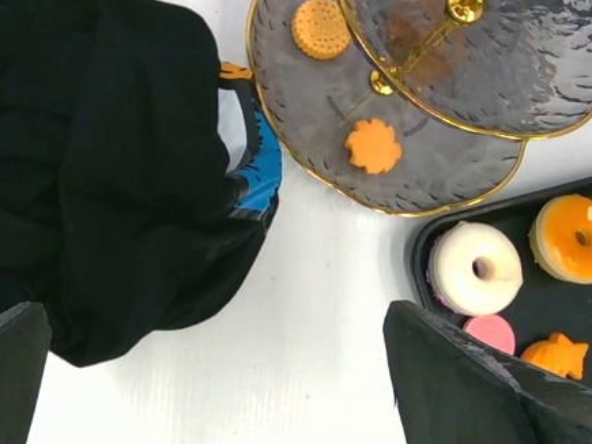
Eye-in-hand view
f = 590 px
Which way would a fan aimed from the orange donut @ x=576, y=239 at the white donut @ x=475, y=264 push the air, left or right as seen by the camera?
Left.

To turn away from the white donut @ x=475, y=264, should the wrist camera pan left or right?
Left.

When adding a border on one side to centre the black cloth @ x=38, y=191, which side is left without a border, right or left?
Right.

